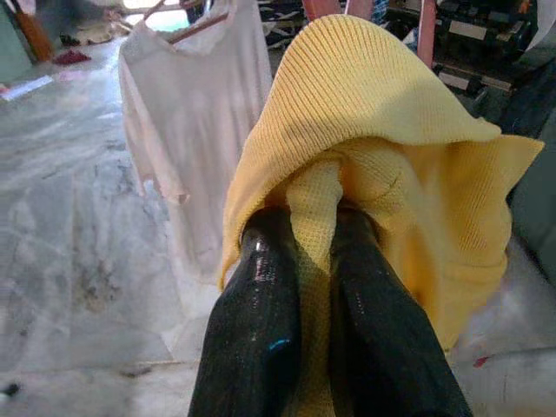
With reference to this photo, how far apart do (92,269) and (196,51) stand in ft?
2.58

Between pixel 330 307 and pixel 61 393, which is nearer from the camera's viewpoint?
pixel 330 307

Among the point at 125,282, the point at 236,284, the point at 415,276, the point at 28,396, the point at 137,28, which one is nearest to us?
the point at 236,284

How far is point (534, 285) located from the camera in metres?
1.03

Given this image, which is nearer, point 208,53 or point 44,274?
point 208,53

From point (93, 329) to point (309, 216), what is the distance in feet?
3.55

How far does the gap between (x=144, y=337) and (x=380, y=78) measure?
1.02 m

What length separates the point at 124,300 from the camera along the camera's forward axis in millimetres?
1021

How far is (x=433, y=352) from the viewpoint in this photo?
0.06 metres

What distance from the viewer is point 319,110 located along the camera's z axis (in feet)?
0.25

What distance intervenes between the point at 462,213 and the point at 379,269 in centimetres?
7.6

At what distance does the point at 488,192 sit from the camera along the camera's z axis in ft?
0.40

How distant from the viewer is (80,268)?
3.617 feet

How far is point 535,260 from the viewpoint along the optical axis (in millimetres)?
1040

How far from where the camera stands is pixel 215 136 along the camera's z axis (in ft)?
2.54

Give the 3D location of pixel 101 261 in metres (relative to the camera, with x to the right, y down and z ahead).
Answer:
(-0.571, 0.168, 1.115)

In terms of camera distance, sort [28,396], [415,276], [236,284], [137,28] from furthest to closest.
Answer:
[28,396] > [137,28] > [415,276] > [236,284]

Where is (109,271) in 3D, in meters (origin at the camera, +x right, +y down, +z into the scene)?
(-0.534, 0.194, 1.090)

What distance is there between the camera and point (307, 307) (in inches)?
2.73

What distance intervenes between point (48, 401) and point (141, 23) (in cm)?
89.4

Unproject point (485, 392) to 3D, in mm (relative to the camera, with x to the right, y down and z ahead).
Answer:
(495, 444, 849)

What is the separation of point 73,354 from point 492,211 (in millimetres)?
1082
